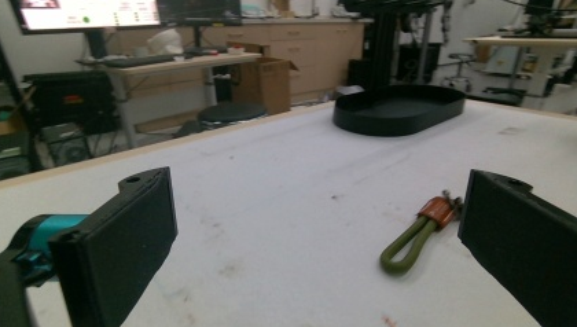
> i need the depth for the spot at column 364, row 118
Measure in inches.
17.7 in
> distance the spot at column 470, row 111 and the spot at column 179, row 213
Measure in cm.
57.9 cm
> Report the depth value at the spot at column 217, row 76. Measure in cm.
214.6 cm
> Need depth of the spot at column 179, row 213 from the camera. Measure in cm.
27.1 cm
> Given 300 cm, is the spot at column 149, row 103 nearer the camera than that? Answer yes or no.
yes
